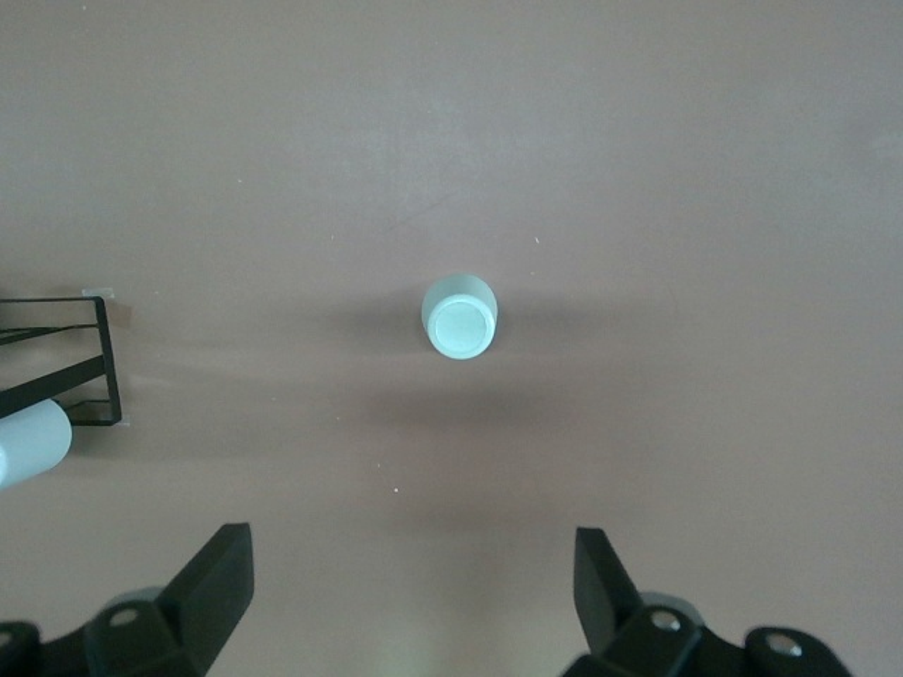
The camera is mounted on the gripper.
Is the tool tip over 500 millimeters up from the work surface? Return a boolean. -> false
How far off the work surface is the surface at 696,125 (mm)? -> ~0 millimeters
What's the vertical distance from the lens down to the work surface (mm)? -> ~537 millimeters
